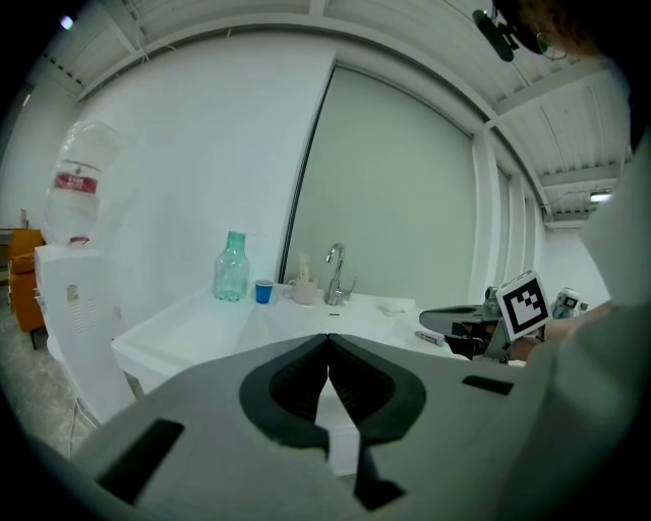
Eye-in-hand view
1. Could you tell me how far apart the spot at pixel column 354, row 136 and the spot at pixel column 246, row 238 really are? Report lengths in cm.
Around 87.5 centimeters, point to point.
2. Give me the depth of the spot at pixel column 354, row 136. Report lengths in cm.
The depth is 80.2 centimeters.
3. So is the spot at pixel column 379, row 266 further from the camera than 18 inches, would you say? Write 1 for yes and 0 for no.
1
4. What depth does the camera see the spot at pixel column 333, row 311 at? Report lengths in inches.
Roughly 23.0 inches from the viewpoint.
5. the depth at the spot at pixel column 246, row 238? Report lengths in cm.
I'd say 59.8 centimeters.
